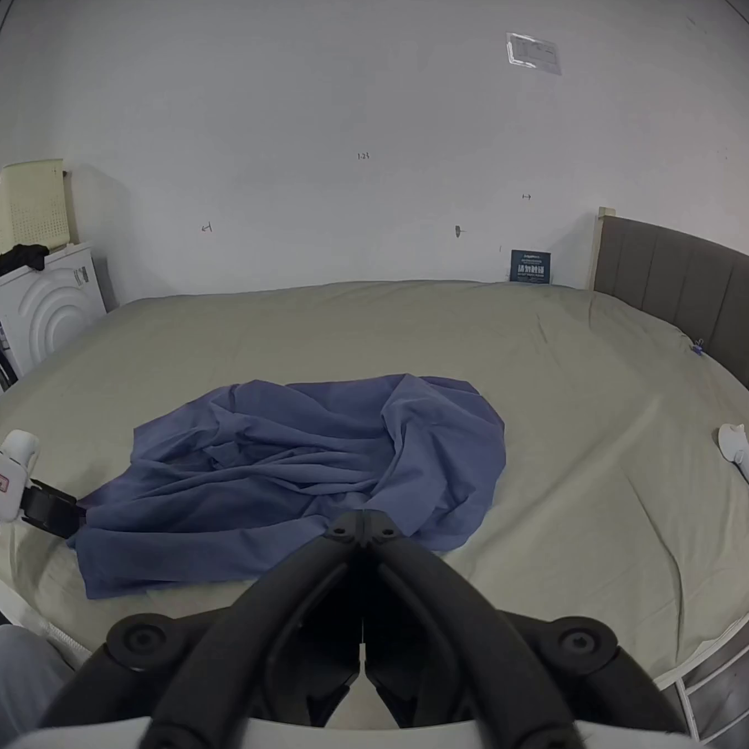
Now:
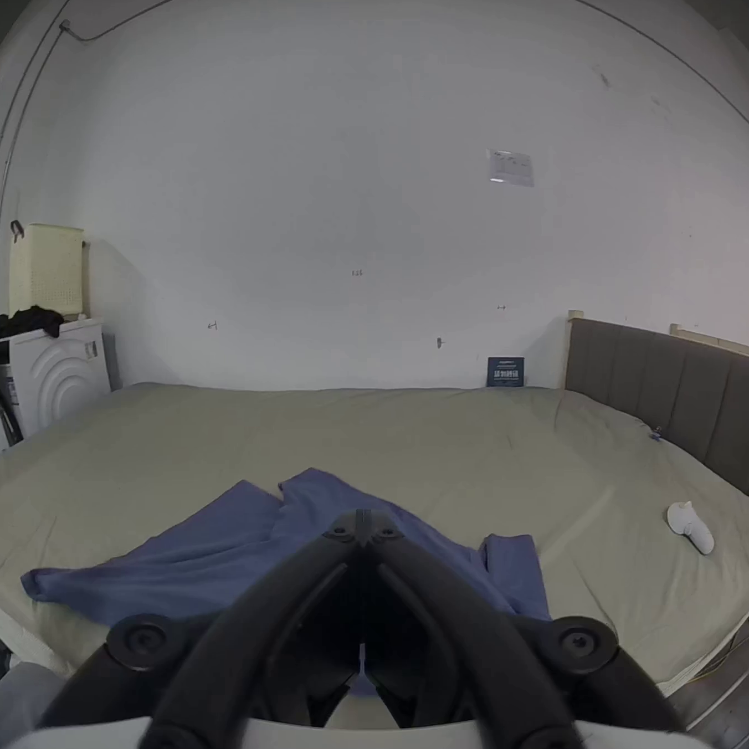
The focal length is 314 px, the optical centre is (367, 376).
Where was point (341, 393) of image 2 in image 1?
[350, 285]
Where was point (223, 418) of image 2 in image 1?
[219, 319]
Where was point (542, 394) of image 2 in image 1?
[571, 293]
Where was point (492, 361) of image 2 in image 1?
[515, 254]
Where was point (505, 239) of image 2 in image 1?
[529, 125]
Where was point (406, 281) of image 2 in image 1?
[419, 164]
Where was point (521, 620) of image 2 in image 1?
on the gripper
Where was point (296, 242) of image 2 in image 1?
[293, 128]
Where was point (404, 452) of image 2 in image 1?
[422, 342]
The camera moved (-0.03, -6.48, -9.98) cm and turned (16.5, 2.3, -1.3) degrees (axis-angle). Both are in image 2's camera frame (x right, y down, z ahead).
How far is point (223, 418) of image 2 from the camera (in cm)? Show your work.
Same point in image 1: (219, 319)
Lens distortion: too large to triangulate
Depth ≈ 90.7 cm
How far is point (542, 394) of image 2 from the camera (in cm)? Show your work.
Same point in image 1: (571, 293)
Lens distortion: too large to triangulate
Depth ≈ 111.0 cm
